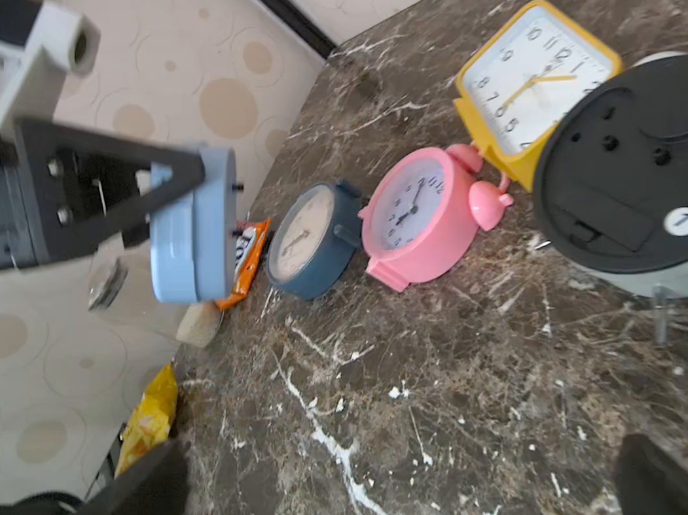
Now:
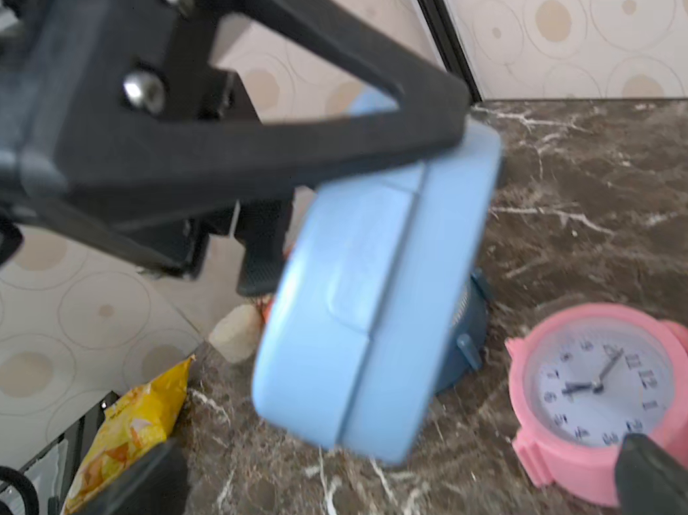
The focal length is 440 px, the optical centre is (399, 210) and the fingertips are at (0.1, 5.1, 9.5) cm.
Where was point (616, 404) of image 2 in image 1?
[425, 213]
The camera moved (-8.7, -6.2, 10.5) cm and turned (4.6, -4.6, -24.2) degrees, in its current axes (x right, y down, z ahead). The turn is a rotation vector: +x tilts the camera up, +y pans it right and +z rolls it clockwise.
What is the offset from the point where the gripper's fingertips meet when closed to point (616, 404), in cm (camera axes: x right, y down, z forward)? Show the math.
Same point in image 1: (425, 213)
Lens distortion: small
Corrected for the turn = (425, 213) rotated by (-4.6, 4.6, 24.2) degrees = (449, 266)
Disparity in x = 449 - 616 = -167 px
Pixels from centre = 449 - 399 = 50 px
Depth = (focal length * move right - pixels from centre * move ahead) / disparity = (440 * (-8.7) - 50 * 10.5) / (-167) = (-3828 - 525) / (-167) = -4353 / (-167) = 26.1 cm
Right of the camera: about 12.9 cm
Down from the camera: about 10.8 cm
Offset = (right, down, depth) - fingertips = (12.9, 10.8, 26.1) - (0.1, 5.1, 9.5) = (12.8, 5.7, 16.6) cm
Between the fingers? no
